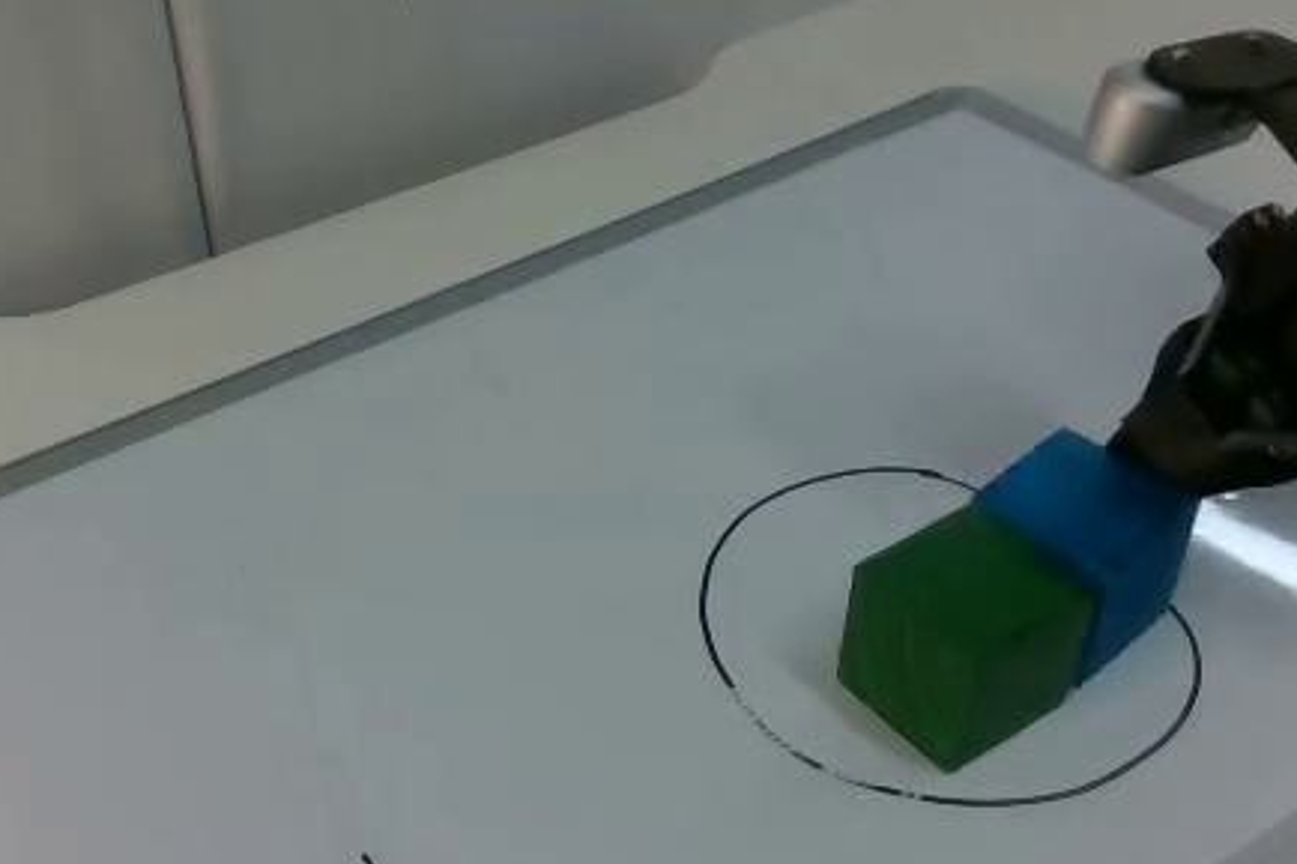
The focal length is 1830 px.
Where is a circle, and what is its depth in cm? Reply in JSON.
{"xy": [778, 569], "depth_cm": 59.8}
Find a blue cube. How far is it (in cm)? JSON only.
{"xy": [1089, 506], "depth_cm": 53.5}
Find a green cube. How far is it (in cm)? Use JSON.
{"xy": [963, 641], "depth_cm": 49.8}
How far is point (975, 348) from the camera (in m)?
0.690
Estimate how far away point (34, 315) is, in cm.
74.1
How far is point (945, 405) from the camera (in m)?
0.664
